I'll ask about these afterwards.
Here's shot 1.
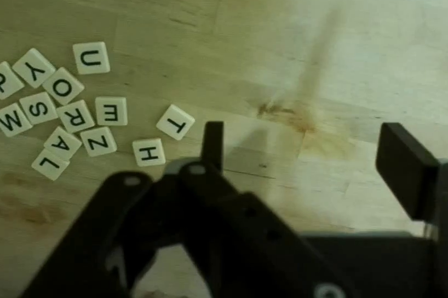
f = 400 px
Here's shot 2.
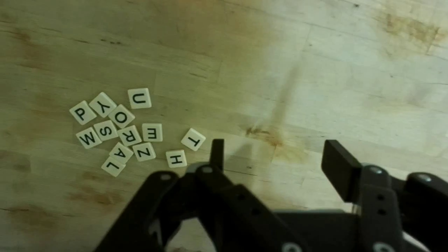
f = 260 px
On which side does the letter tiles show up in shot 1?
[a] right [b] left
[b] left
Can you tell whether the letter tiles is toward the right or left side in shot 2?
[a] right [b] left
[b] left
